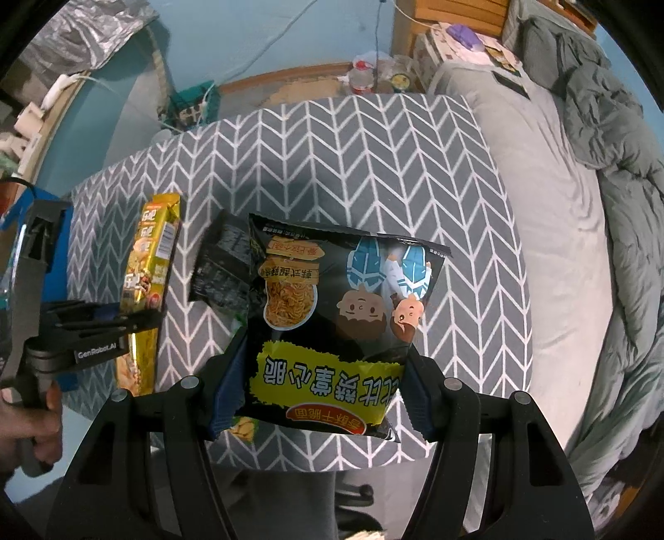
The distance from the camera to the black noodle snack bag at [332, 299] is 9 cm.
The scene depth at the cloth at [373, 165] is 23 cm.
Looking at the surface at [379, 194] and the surface at [243, 104], what sits nearer the lens is the surface at [379, 194].
